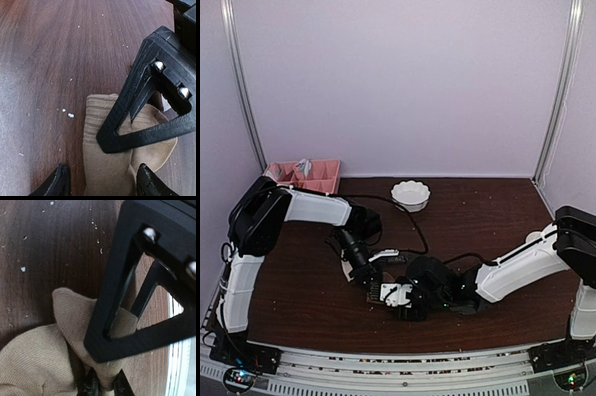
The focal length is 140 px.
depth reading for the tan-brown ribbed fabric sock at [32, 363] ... 7 cm
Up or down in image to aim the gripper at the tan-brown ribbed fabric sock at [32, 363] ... up
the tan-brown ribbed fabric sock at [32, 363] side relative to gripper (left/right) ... left
